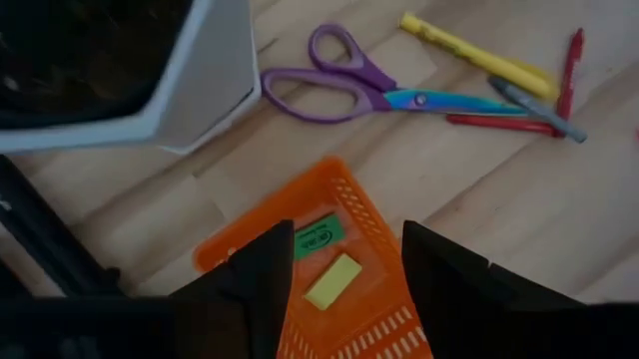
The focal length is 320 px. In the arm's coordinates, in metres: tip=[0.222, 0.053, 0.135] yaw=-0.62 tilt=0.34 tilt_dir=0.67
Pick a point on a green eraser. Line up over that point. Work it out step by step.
Green eraser: at (319, 237)
Going straight down, the gripper lands at: (317, 202)
Error right in the image: about 0.000 m
Error up in the image: about -0.028 m
Image right, in the arm's axes = (cos(yaw), sin(yaw)) = (cos(-0.62), sin(-0.62)) = (0.814, -0.581)
Image up, in the arm's axes = (-sin(yaw), cos(yaw)) = (0.581, 0.814)
Move = error right * image right + error up * image up = 0.000 * (0.814, -0.581) + (-0.028) * (0.581, 0.814) = (-0.016, -0.023) m
New position = tip + move = (0.222, 0.053) + (-0.016, -0.023) = (0.206, 0.030) m
Distance to move = sqrt((-0.016)^2 + (-0.023)^2) = 0.028 m
Lined up before the move (within 0.02 m)? 0.028 >= 0.02, so no
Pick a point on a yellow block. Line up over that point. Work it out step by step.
Yellow block: at (334, 281)
Going straight down, the gripper lands at: (317, 202)
Error right in the image: about 0.013 m
Error up in the image: about -0.063 m
Image right, in the arm's axes = (cos(yaw), sin(yaw)) = (cos(-0.62), sin(-0.62)) = (0.814, -0.581)
Image up, in the arm's axes = (-sin(yaw), cos(yaw)) = (0.581, 0.814)
Move = error right * image right + error up * image up = 0.013 * (0.814, -0.581) + (-0.063) * (0.581, 0.814) = (-0.026, -0.059) m
New position = tip + move = (0.222, 0.053) + (-0.026, -0.059) = (0.196, -0.006) m
Distance to move = sqrt((-0.026)^2 + (-0.059)^2) = 0.064 m
Lined up before the move (within 0.02 m)? 0.064 >= 0.02, so no
